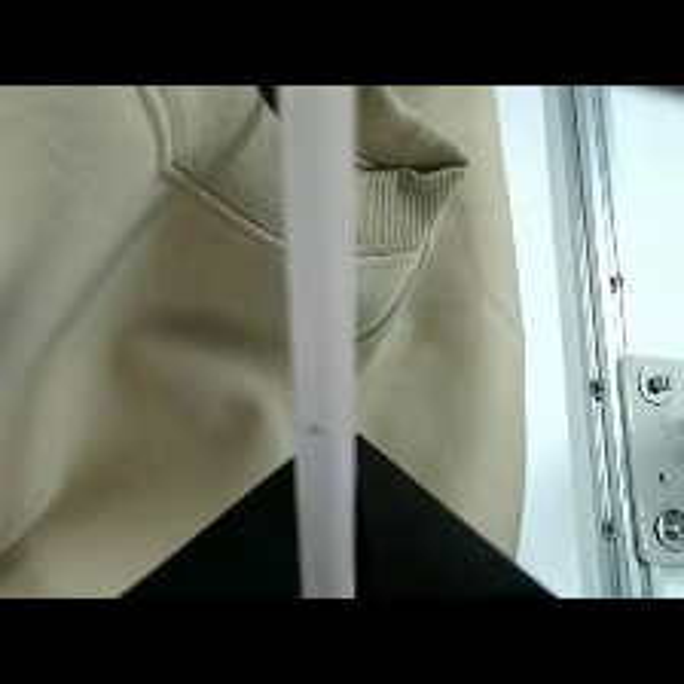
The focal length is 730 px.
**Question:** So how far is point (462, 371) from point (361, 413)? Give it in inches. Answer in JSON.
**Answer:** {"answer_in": 1.8}

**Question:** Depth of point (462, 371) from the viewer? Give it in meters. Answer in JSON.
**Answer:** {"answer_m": 0.310}

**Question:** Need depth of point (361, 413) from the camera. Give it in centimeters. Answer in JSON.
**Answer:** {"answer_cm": 30.5}

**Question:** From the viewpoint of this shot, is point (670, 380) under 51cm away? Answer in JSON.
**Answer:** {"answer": true}

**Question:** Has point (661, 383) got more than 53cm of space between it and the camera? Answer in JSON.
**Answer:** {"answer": false}

